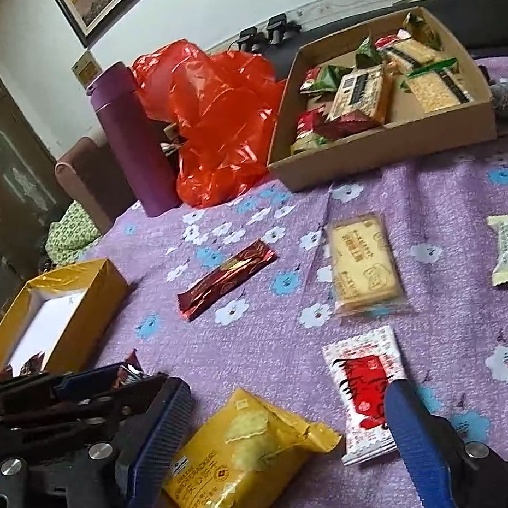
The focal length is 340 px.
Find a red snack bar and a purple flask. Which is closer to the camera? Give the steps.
Red snack bar: pixel (237, 270), depth ≈ 25.2 cm
Purple flask: pixel (134, 142), depth ≈ 37.0 cm
Comparison: 25.2 < 37.0
Closer to the camera: red snack bar
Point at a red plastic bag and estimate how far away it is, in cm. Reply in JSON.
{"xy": [222, 100], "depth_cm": 31.6}
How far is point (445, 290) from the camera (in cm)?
17.3
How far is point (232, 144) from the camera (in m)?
0.353
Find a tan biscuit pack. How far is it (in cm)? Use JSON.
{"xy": [241, 460], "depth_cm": 12.8}
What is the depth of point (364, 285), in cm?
18.9
